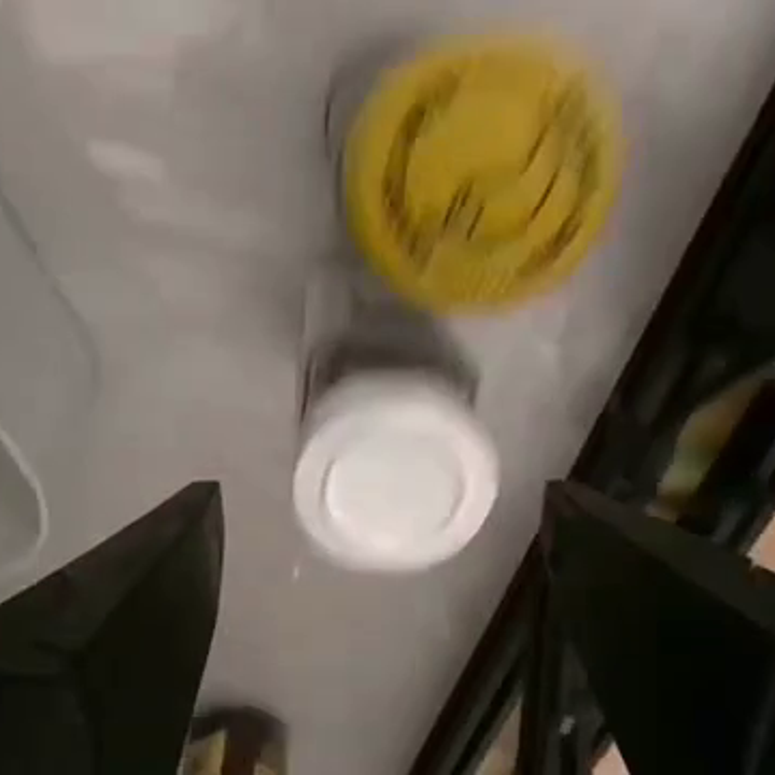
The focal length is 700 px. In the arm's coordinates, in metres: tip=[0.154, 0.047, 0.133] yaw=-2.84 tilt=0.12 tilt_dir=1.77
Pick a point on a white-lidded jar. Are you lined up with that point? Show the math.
White-lidded jar: pixel (392, 472)
Where the gripper would land: (378, 391)
Gap right in the picture: about 0.004 m
Gap up in the picture: about -0.017 m
Picture right, in the arm's axes = (cos(yaw), sin(yaw)) = (cos(-2.84), sin(-2.84)) = (-0.955, -0.297)
Picture up, in the arm's axes = (-sin(yaw), cos(yaw)) = (0.297, -0.955)
Move = gap right * picture right + gap up * picture up = 0.004 * (-0.955, -0.297) + (-0.017) * (0.297, -0.955) = (-0.009, 0.015) m
Target = tip + move = (0.154, 0.047) + (-0.009, 0.015) = (0.145, 0.062) m
Distance to move = sqrt((-0.009)^2 + 0.015^2) = 0.017 m
Lined up (within 0.02 m)? 0.017 < 0.02, so yes
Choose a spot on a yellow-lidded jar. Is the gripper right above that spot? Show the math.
Yellow-lidded jar: pixel (481, 141)
Where the gripper would land: (378, 391)
Gap right in the picture: about 0.016 m
Gap up in the picture: about 0.049 m
Picture right, in the arm's axes = (cos(yaw), sin(yaw)) = (cos(-2.84), sin(-2.84)) = (-0.955, -0.297)
Picture up, in the arm's axes = (-sin(yaw), cos(yaw)) = (0.297, -0.955)
Move = gap right * picture right + gap up * picture up = 0.016 * (-0.955, -0.297) + 0.049 * (0.297, -0.955) = (-0.001, -0.052) m
Target = tip + move = (0.154, 0.047) + (-0.001, -0.052) = (0.153, -0.005) m
Distance to move = sqrt((-0.001)^2 + (-0.052)^2) = 0.052 m
Lined up (within 0.02 m)? 0.052 >= 0.02, so no
